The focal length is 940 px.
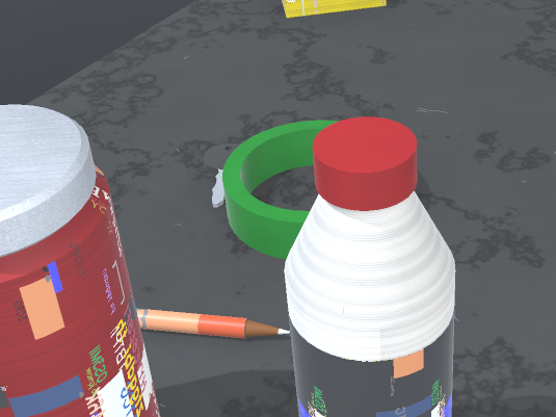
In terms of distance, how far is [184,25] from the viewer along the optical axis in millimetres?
699

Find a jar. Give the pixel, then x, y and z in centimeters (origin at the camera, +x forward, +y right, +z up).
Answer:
(17, 298), at (27.1, -7.5, -2.6)

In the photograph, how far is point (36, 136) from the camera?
290mm

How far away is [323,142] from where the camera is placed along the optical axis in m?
0.272

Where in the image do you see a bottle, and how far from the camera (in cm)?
[371, 315], 27.5 cm

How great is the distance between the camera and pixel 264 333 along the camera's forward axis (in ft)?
1.376

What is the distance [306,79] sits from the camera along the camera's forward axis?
616mm

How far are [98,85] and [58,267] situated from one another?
1.237ft

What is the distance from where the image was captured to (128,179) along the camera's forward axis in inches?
21.15

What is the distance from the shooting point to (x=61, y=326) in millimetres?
284

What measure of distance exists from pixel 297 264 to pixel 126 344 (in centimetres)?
6.8

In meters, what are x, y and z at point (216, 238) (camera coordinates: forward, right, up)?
(0.486, -0.032, -0.015)

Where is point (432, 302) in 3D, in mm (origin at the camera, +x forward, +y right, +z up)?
(280, 46, -28)

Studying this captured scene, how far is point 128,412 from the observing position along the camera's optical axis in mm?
323
